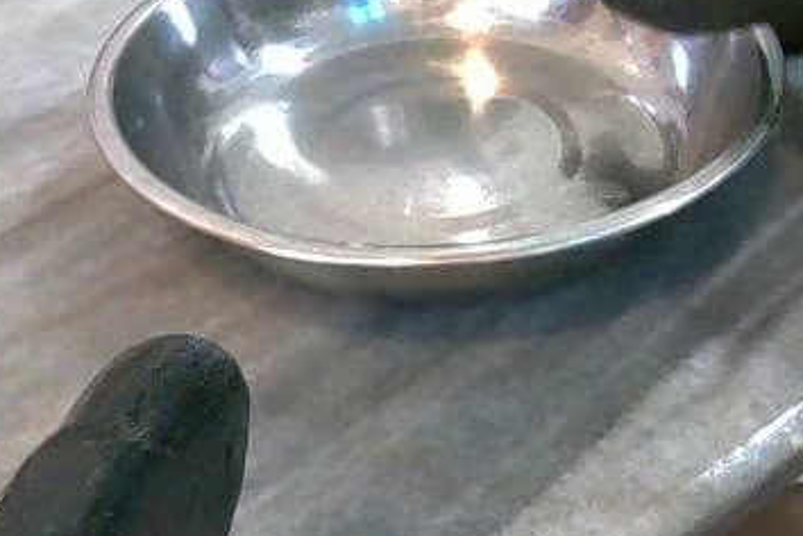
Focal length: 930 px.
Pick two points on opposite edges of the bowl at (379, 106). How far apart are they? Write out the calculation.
Real size ≈ 14.5 cm
Edge pixels: (91, 126), (784, 80)
Size in pixels = √((784 − 91)² + (126 − 80)²) = 695 px
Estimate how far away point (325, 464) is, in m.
0.157
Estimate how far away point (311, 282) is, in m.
0.179
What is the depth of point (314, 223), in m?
0.204
